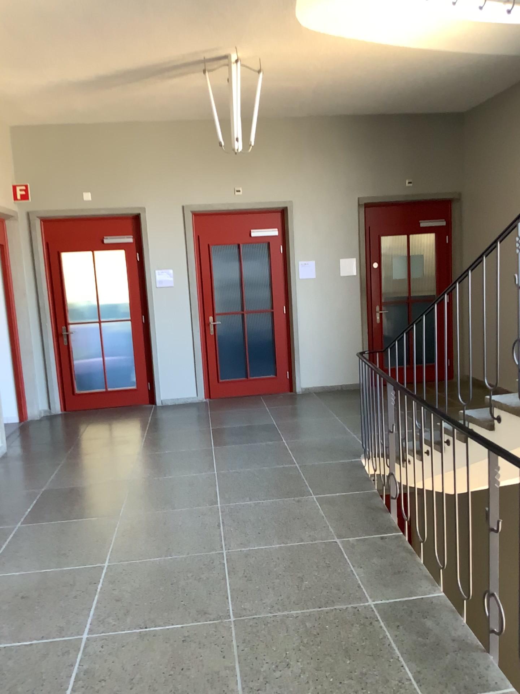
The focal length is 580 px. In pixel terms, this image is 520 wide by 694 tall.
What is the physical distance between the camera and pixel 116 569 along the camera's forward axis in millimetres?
3234

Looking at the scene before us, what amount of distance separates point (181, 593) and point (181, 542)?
568 millimetres

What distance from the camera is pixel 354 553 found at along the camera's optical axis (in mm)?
3293

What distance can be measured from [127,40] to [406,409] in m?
3.42

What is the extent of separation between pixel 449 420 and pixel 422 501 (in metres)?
0.48

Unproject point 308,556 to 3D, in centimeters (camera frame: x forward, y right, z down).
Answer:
(329, 29, 124)

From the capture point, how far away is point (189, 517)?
3863 mm

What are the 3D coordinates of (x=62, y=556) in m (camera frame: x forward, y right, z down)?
(3.42, -1.17, 1.29)

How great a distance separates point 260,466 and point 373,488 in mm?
1057

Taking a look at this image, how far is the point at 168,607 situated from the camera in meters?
2.85

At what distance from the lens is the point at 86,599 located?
296 centimetres

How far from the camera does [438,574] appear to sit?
9.37ft

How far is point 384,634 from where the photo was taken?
8.38 ft

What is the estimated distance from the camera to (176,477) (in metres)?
4.65

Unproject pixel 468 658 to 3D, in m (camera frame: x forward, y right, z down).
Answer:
(2.38, 0.87, 1.32)

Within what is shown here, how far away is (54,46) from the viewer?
4.39m
